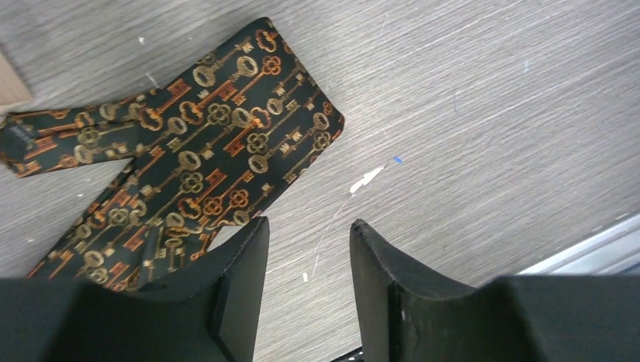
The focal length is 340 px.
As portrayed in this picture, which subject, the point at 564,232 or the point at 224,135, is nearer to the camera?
the point at 224,135

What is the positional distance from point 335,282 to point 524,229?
0.175 meters

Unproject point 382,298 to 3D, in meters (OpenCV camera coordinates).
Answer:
(0.014, 0.026, 0.073)

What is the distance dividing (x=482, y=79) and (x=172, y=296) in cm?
24.7

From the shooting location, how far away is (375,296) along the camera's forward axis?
82mm

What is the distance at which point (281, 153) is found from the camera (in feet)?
0.647

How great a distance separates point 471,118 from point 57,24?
26.4cm

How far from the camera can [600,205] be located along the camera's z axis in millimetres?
309

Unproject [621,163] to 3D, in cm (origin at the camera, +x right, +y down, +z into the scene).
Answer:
(26.5, -1.5, 29.7)

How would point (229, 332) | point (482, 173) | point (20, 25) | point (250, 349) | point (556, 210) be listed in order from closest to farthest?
point (229, 332) < point (250, 349) < point (20, 25) < point (482, 173) < point (556, 210)

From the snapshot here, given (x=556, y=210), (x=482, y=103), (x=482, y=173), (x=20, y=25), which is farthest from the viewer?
(x=556, y=210)

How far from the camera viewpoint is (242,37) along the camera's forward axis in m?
0.177

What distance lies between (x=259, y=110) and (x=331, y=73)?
57 millimetres

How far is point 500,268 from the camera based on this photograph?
1.007 ft

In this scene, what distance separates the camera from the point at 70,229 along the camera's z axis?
0.203m

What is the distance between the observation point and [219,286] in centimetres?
7.4

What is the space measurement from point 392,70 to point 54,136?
20.3 centimetres

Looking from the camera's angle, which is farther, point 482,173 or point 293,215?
point 482,173

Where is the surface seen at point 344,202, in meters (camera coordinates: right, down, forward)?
(0.018, 0.016, 0.248)

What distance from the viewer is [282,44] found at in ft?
0.603

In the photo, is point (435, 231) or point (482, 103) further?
point (435, 231)

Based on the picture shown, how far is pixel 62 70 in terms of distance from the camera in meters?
0.182

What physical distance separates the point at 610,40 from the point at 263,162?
27.3 centimetres
